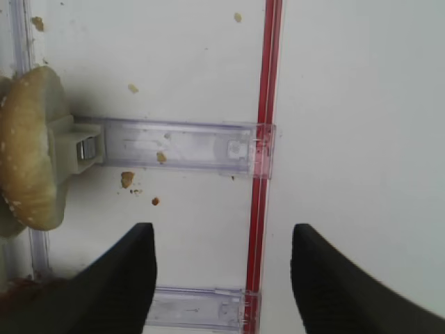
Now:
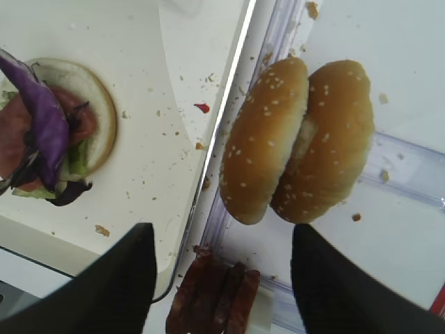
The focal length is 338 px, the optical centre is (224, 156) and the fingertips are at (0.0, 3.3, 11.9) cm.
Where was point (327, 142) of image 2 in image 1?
[5, 151]
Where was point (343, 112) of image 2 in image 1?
[10, 119]
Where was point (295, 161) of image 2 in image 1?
out of view
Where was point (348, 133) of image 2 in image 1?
[15, 138]
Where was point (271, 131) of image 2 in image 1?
out of view
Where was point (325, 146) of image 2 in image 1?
[4, 154]
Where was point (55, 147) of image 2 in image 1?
out of view
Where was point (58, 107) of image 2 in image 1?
out of view
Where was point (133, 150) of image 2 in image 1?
out of view
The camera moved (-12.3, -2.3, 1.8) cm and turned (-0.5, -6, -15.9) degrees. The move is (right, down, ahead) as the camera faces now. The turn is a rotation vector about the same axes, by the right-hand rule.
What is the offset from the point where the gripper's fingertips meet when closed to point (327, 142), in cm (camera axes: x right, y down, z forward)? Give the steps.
Same point in image 1: (5, 151)
Lens distortion: small
Without the rotation = (5, 151) rotated by (0.5, 6, 15.9) degrees = (61, 97)
Disparity in x = 61 − 327 = -266 px
Pixels from centre = 61 − 224 = -163 px
Depth = (focal length × move right − pixels from centre × move ahead) / disparity = (338 × (-12.3) − (-163) × 1.8) / (-266) = (-4157.4 − (-293.4)) / (-266) = -3864 / (-266) = 14.5 cm
Right of the camera = (x − centre x) × depth / focal length = (327 − 224) × 14.5 / 338 = 4.4 cm
Down from the camera = (y − centre y) × depth / focal length = (142 − 156) × 14.5 / 338 = -0.6 cm
Offset = (right, down, depth) − fingertips = (4.4, -0.6, 14.5) − (0.0, 3.3, 11.9) = (4.4, -3.9, 2.6) cm
Between the fingers? no
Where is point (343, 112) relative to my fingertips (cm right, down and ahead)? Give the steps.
Same point in image 1: (10, 119)
Lens distortion: small
Without the rotation = (10, 119) rotated by (0.5, 6, 15.9) degrees = (73, 69)
Disparity in x = 73 − 343 = -270 px
Pixels from centre = 73 − 224 = -151 px
Depth = (focal length × move right − pixels from centre × move ahead) / disparity = (338 × (-12.3) − (-151) × 1.8) / (-270) = (-4157.4 − (-271.8)) / (-270) = -3885.6 / (-270) = 14.4 cm
Right of the camera = (x − centre x) × depth / focal length = (343 − 224) × 14.4 / 338 = 5.1 cm
Down from the camera = (y − centre y) × depth / focal length = (112 − 156) × 14.4 / 338 = -1.9 cm
Offset = (right, down, depth) − fingertips = (5.1, -1.9, 14.4) − (0.0, 3.3, 11.9) = (5.1, -5.2, 2.5) cm
Between the fingers? no
